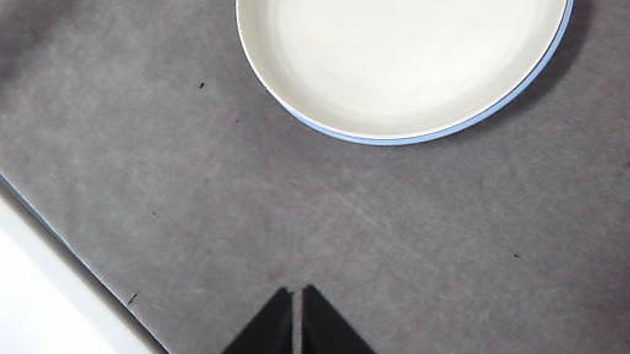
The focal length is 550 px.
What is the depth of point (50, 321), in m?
0.38
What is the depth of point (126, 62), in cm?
43.2
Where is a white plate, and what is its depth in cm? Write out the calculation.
Position in the image: (402, 6)
Edges: (237, 12), (569, 12)
Size in the image = 569 - 237 = 332 px
Real size ~ 20.6 cm
Depth = focal length * real size / size in the image = 550 * 20.6 / 332 = 34.1 cm
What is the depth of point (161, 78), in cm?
41.7
